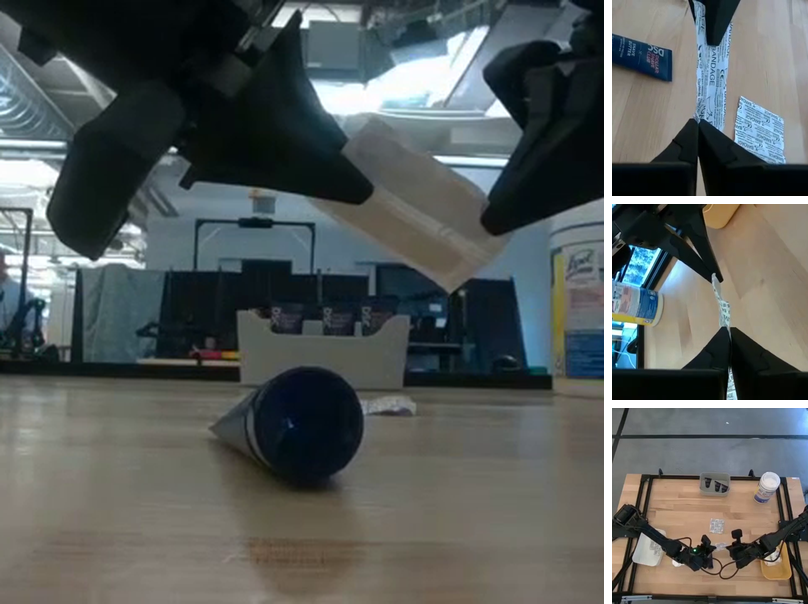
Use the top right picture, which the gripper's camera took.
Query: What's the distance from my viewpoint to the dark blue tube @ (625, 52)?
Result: 17.5 cm.
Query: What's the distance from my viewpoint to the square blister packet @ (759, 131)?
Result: 26.9 cm.
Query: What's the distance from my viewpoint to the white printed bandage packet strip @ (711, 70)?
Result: 12.5 cm.
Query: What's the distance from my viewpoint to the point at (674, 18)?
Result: 25.6 cm.
